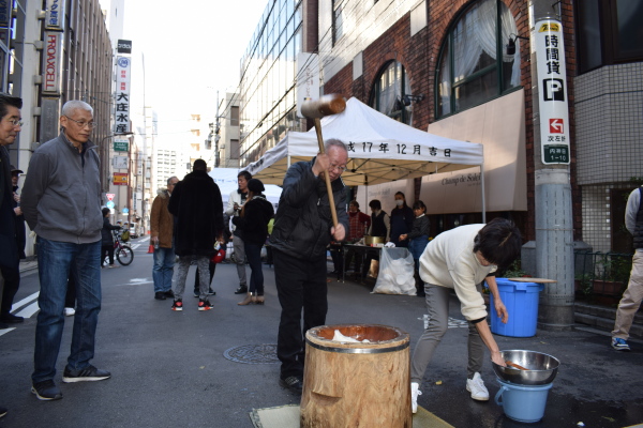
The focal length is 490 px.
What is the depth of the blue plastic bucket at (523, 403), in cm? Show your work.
Endpoints: (494, 400), (547, 400)
Actual span ≈ 34.0 cm
Apparent span = 547 - 494 = 53 px
Depth = focal length × actual span / apparent span = 490 × 34.0 / 53 = 314.3 cm
